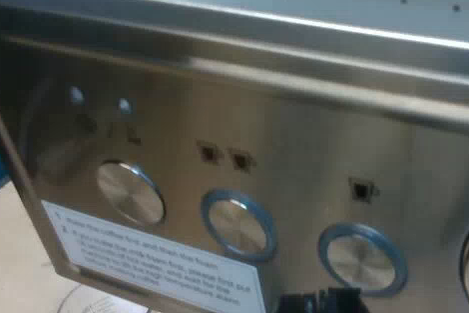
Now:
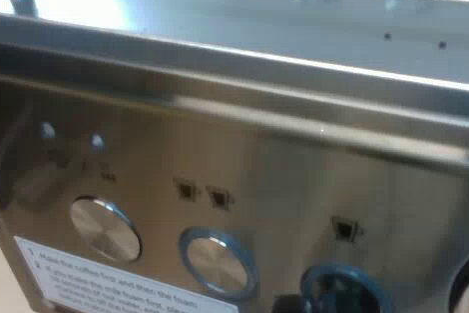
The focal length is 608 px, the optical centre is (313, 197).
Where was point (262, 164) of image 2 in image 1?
[283, 127]
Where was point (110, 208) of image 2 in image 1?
[135, 171]
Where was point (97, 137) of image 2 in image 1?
[124, 101]
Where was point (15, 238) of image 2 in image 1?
[43, 203]
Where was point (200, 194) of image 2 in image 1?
[222, 157]
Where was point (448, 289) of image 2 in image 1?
[459, 249]
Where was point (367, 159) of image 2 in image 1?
[384, 121]
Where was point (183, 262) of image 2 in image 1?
[204, 224]
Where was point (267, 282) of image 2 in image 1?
[286, 243]
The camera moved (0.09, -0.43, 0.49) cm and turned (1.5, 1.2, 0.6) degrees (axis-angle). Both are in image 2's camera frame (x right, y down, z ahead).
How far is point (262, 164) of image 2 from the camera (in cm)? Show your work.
Match in image 1: (283, 127)
Lens distortion: small
Corrected for the turn = (283, 127) rotated by (-1.5, -1.2, -0.6) degrees = (270, 143)
Disparity in y = 143 - 164 = -21 px
Pixels from centre = 143 - 197 = -54 px
Depth = (focal length * move down - pixels from centre * move ahead) / disparity = (608 * (-0.43) - (-54) * 0.49) / (-21) = (-261.44 - (-26.46)) / (-21) = -234.98 / (-21) = 11.2 cm
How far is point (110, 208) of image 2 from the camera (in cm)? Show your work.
Match in image 1: (135, 171)
Lens distortion: small
Corrected for the turn = (135, 171) rotated by (-1.5, -1.2, -0.6) degrees = (121, 189)
Disparity in y = 189 - 208 = -19 px
Pixels from centre = 189 - 197 = -8 px
Depth = (focal length * move down - pixels from centre * move ahead) / disparity = (608 * (-0.43) - (-8) * 0.49) / (-19) = (-261.44 - (-3.92)) / (-19) = -257.52 / (-19) = 13.6 cm
